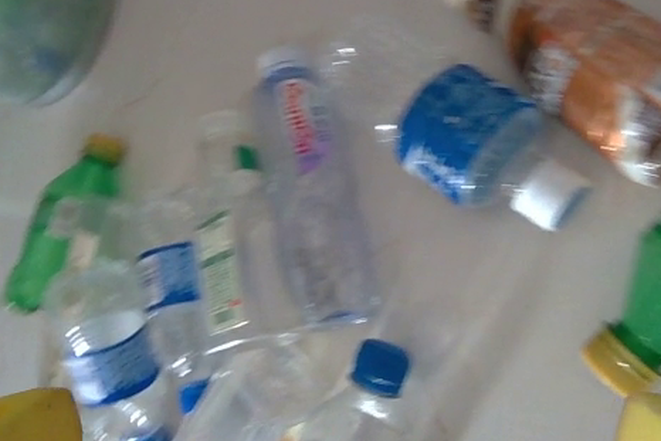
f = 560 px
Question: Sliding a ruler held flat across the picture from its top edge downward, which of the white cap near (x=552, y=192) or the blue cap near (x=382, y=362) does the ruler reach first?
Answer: the white cap

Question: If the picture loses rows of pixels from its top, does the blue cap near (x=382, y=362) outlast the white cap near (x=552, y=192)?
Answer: yes

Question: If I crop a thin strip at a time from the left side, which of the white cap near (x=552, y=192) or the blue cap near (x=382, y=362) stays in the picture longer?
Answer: the white cap

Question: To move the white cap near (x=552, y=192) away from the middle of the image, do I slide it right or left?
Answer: right

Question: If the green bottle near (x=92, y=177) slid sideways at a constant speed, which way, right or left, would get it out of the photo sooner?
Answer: left

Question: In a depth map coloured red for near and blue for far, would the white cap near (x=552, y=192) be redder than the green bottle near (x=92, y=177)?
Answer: yes

